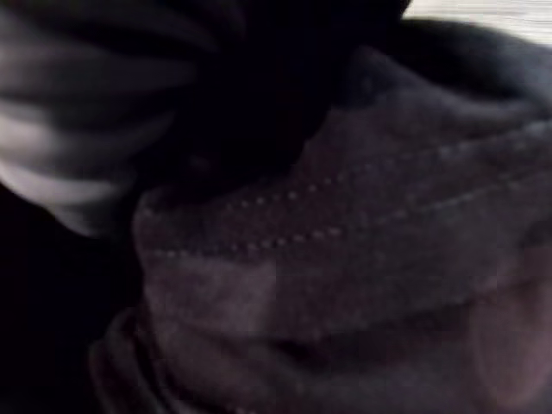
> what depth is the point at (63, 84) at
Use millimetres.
70 millimetres
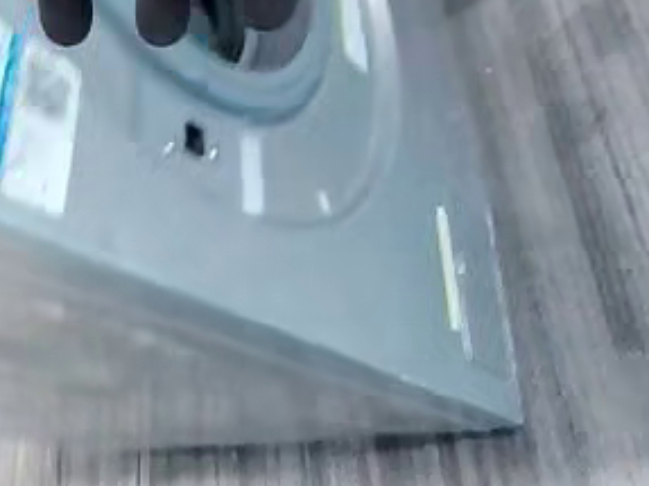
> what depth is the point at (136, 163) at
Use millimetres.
313 millimetres
